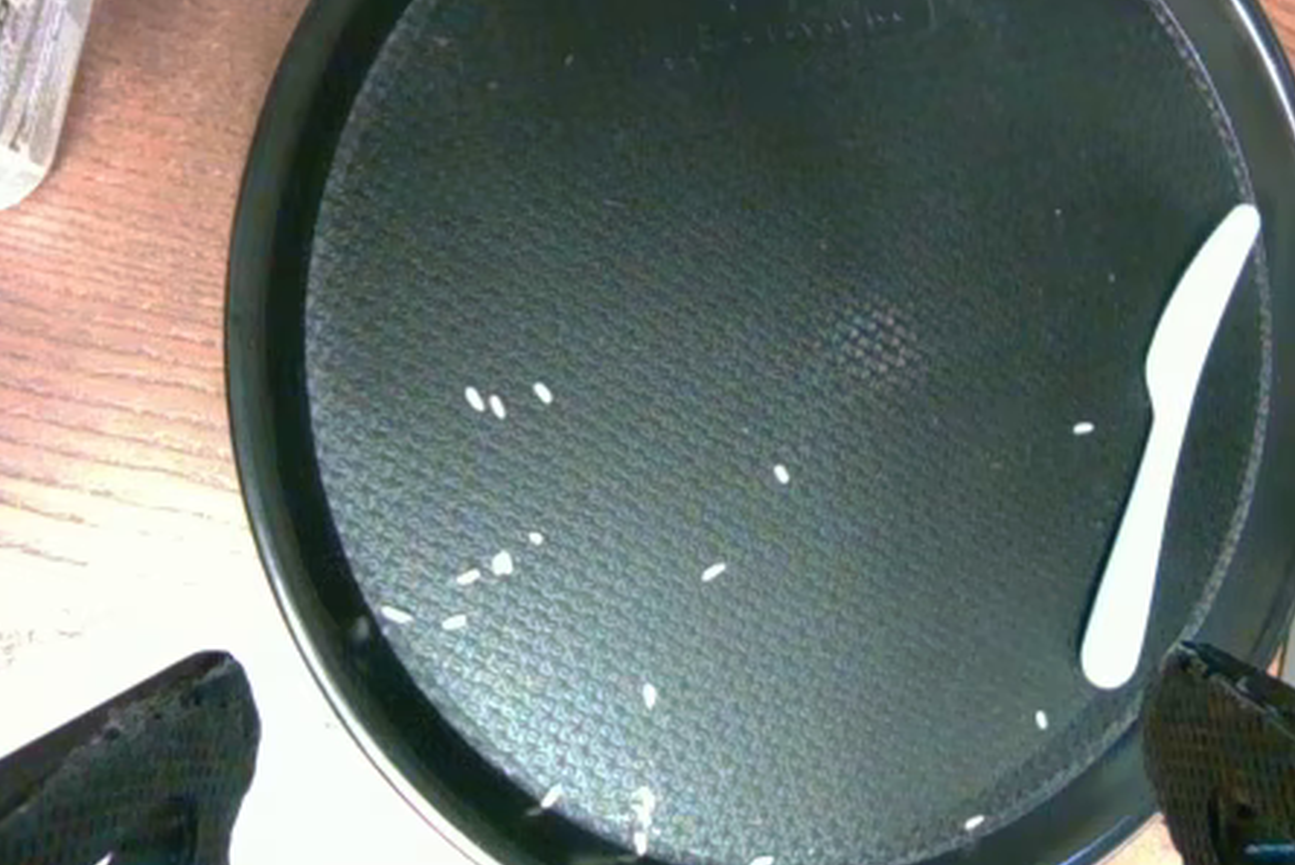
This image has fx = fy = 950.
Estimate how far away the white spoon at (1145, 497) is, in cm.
33.0
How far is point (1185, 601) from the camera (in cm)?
33.4
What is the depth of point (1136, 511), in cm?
32.0
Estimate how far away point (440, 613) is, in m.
0.248
